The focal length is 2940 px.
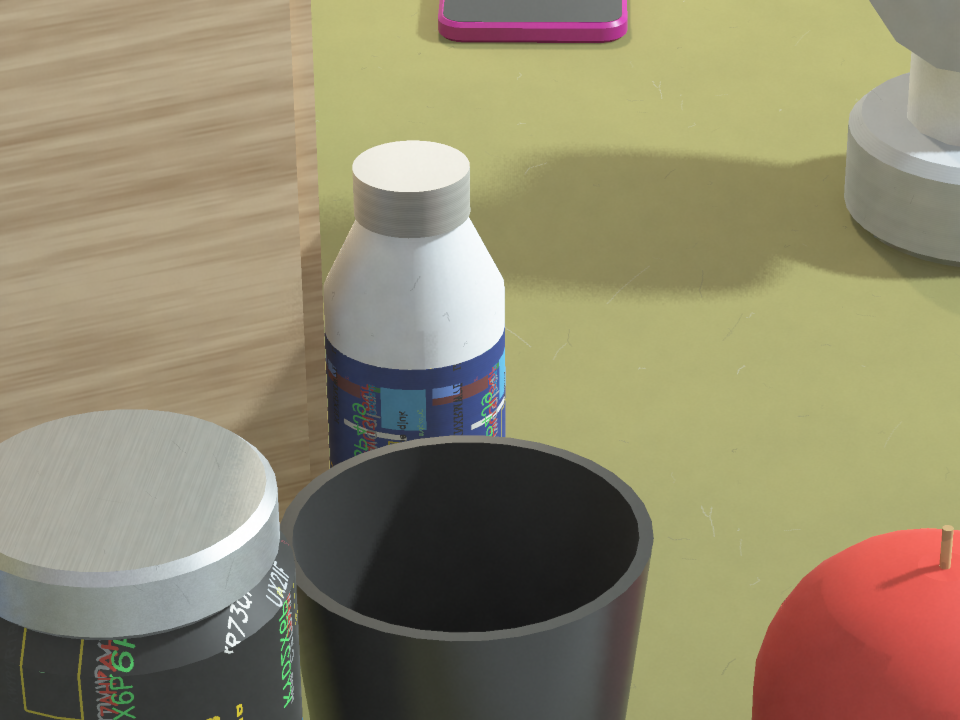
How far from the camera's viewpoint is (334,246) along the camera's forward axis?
3.151 feet

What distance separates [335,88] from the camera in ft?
3.50

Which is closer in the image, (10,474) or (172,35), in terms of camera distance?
(10,474)

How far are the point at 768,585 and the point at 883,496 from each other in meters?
0.06

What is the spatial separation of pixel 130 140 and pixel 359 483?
11.7cm

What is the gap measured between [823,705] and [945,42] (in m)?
0.33

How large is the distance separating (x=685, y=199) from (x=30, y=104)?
1.131 ft

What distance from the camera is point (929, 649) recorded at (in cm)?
64.0

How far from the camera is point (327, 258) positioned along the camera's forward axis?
95.3 cm

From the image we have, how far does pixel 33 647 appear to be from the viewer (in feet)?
1.78

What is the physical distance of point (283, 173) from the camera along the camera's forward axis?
72.7 cm

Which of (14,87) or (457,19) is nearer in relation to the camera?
(14,87)

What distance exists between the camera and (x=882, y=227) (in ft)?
3.12

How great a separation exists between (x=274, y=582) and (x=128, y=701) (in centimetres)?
3.8

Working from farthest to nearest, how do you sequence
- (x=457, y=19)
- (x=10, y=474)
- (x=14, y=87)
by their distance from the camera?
(x=457, y=19) → (x=14, y=87) → (x=10, y=474)

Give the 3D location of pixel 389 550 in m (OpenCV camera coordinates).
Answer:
(-0.020, 0.042, 0.652)

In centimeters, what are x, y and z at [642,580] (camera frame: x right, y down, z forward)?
(3.3, 4.5, 60.6)

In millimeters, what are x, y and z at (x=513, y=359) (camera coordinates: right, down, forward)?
(10, 0, 895)

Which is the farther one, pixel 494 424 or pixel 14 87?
pixel 494 424

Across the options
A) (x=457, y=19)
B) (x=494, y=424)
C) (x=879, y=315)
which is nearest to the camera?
(x=494, y=424)

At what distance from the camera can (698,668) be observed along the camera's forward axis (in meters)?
0.76

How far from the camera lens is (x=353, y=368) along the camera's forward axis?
2.493 feet

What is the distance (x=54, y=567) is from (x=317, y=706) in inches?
3.94
